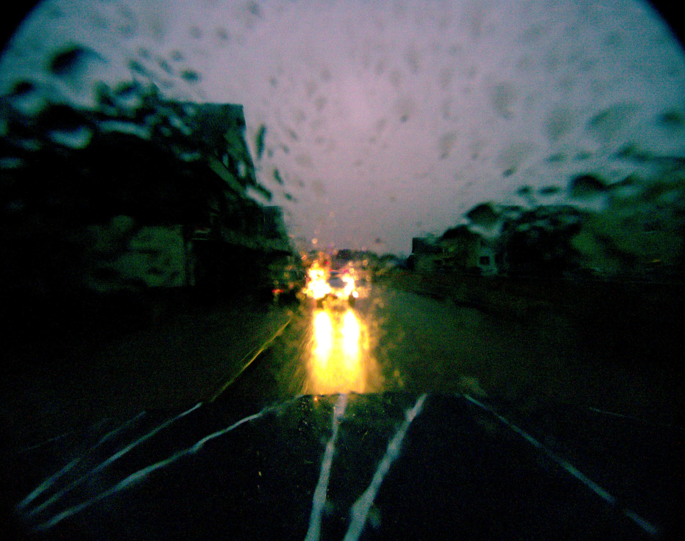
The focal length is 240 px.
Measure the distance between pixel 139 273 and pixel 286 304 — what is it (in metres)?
6.12

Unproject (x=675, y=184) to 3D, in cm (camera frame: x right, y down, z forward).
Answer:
(2340, -627, 1700)

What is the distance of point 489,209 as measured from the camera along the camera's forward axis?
36.1m

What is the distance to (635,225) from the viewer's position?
19259 mm

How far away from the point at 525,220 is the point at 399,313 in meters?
32.7

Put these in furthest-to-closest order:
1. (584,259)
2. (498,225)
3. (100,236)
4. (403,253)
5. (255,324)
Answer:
(403,253) > (498,225) > (584,259) > (100,236) > (255,324)

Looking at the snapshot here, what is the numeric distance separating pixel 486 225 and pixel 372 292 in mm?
31827

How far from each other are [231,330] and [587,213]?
103ft

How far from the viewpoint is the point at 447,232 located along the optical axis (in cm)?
5000

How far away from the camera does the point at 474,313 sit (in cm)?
846

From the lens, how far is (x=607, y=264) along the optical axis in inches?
837

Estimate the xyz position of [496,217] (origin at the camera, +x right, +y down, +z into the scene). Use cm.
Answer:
(2267, -820, 3567)

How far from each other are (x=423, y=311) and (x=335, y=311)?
12.5 feet

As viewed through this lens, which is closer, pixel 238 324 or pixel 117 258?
pixel 238 324

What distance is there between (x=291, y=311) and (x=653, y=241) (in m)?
27.1

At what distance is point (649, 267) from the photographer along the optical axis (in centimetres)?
1976

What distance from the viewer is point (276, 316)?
29.4ft

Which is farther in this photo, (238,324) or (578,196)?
(578,196)

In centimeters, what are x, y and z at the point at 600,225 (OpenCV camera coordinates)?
(2316, -424, 2167)

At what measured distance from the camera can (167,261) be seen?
1004cm

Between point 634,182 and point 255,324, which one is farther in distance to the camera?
point 634,182

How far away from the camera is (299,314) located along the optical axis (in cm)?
946

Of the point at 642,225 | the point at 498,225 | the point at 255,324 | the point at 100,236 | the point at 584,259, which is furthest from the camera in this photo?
the point at 498,225
